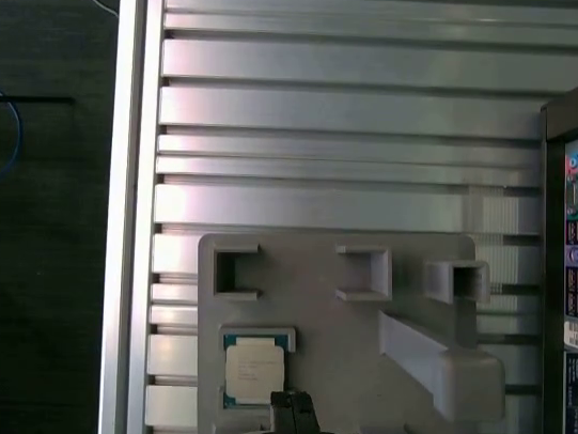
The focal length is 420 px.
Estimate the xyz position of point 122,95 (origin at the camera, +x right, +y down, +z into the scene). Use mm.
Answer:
(-135, -98, 340)

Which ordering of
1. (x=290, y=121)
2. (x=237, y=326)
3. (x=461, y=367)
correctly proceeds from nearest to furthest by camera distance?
1. (x=461, y=367)
2. (x=237, y=326)
3. (x=290, y=121)

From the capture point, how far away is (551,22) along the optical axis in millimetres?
357

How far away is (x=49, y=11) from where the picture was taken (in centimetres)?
121.3

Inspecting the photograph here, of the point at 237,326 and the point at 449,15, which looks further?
the point at 449,15

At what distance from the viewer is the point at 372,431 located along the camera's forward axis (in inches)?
12.41

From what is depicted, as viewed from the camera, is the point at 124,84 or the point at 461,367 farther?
the point at 124,84

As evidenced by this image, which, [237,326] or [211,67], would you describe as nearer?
[237,326]

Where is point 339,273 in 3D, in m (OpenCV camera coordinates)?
(0.039, 0.044, 0.331)

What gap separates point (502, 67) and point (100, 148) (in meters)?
1.101

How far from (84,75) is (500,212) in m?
1.213

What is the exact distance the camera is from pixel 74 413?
1.130 meters

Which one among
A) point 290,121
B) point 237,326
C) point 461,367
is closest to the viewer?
point 461,367

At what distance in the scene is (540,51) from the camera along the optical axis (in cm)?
35.7

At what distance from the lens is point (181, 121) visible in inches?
13.41

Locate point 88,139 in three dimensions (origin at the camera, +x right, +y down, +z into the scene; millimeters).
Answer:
(-575, -221, 1190)

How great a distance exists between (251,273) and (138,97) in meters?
0.171

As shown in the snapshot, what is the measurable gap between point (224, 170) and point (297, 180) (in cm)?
5.9

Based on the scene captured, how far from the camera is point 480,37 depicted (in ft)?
1.161

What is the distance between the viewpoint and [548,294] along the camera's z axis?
1.066 feet

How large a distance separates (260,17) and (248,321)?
24.5cm

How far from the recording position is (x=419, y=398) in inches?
12.85

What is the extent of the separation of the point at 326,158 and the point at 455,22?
0.156 m
